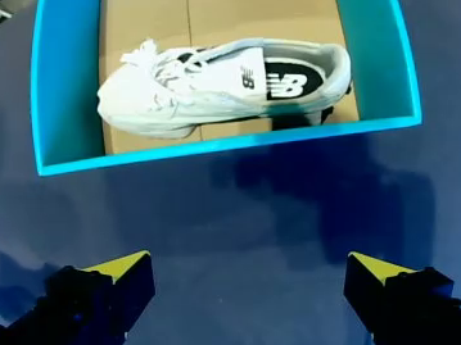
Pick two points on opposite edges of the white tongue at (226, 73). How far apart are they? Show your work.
Real size ≈ 6.2 cm
Endpoints: (200, 73), (265, 73)
Apparent size = 265 − 200 = 65 px
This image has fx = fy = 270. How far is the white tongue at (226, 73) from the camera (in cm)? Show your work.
Depth = focal length × real size ÷ apparent size = 270 × 6.2 ÷ 65 = 25.8 cm
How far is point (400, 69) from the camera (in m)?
0.218
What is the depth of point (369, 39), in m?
0.264
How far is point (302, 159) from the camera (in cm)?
34.8
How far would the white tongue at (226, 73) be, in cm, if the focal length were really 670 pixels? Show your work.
Depth = focal length × real size ÷ apparent size = 670 × 6.2 ÷ 65 = 63.9 cm
